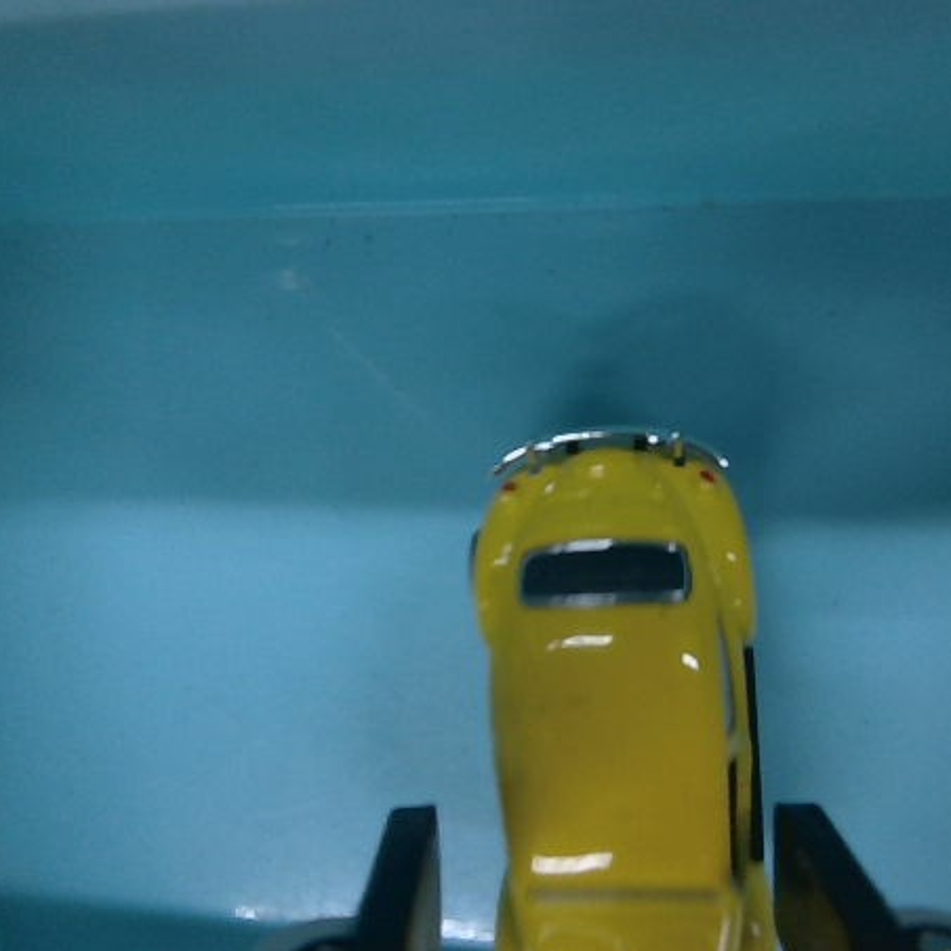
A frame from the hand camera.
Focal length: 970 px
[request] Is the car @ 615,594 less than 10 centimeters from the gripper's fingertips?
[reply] Yes
